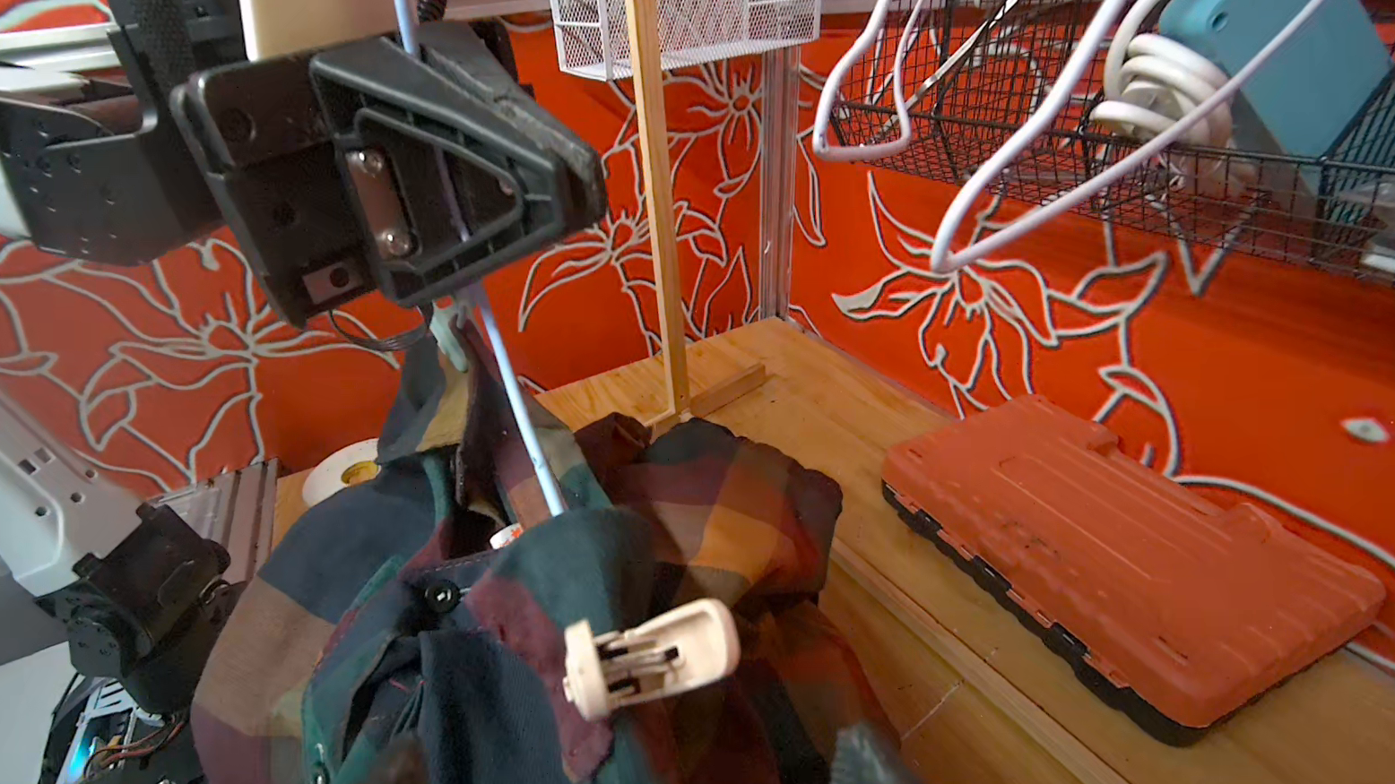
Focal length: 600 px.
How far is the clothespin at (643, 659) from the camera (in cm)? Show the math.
Physical size: about 3.7 cm
Edge pixels: (565, 674), (740, 642)
Size in the image = sqrt((740 - 565)^2 + (674 - 642)^2) = 178 px
Distance from the camera = focal length * physical size / size in the image = 600 * 3.7 / 178 = 12.5 cm
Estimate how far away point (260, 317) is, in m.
0.673
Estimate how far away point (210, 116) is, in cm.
14.6
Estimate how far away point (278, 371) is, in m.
0.706
